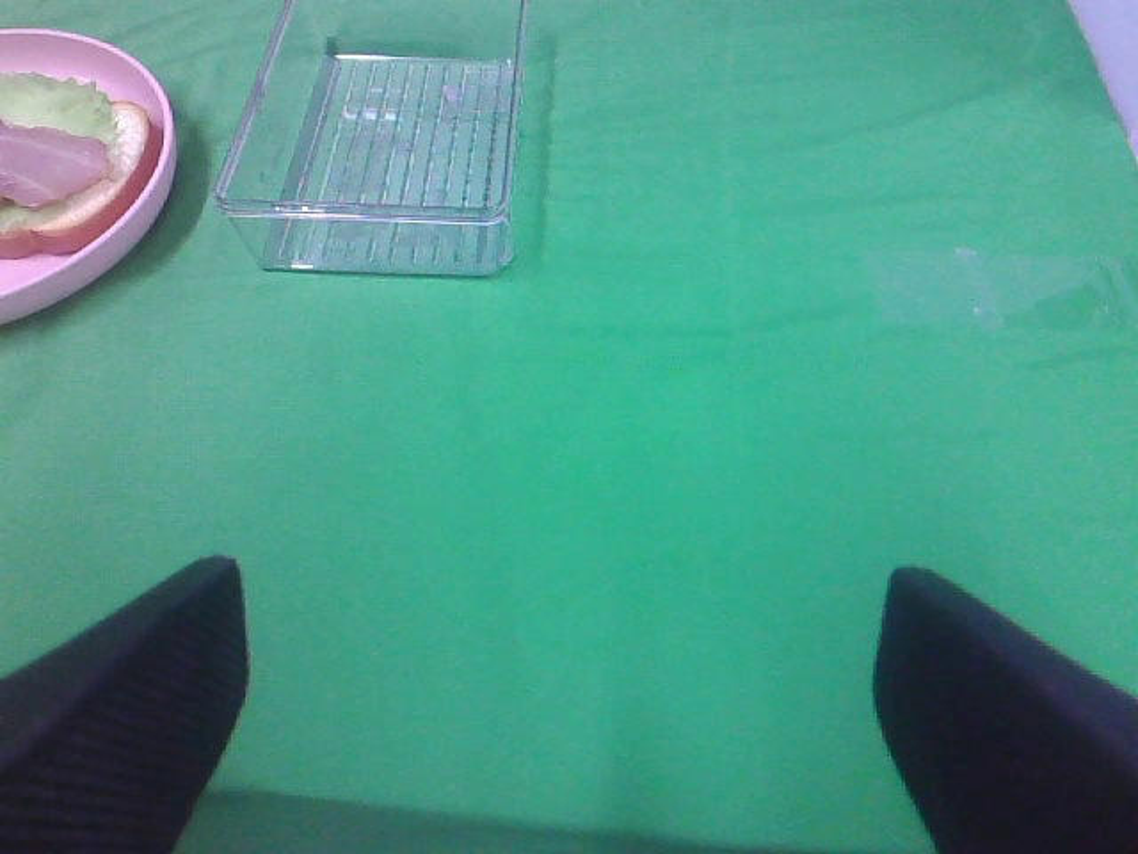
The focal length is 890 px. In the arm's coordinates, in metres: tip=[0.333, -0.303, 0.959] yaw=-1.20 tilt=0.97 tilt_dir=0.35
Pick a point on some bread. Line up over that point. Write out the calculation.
Bread: pixel (61, 226)
Where the gripper would land: (536, 852)
Offset right in the image ≈ -0.222 m
Offset up in the image ≈ 0.261 m
Image right, in the arm's axes = (cos(yaw), sin(yaw)) = (cos(-1.20), sin(-1.20)) = (0.362, -0.932)
Image up, in the arm's axes = (-sin(yaw), cos(yaw)) = (0.932, 0.362)
Move = offset right · image right + offset up · image up = -0.222 · (0.362, -0.932) + 0.261 · (0.932, 0.362) = (0.163, 0.301) m
Target = tip + move = (0.333, -0.303) + (0.163, 0.301) = (0.496, -0.002) m
Length of the move = √(0.163² + 0.301²) = 0.342 m
Lined up before moving (within 0.02 m)? 0.342 ≥ 0.02, so no
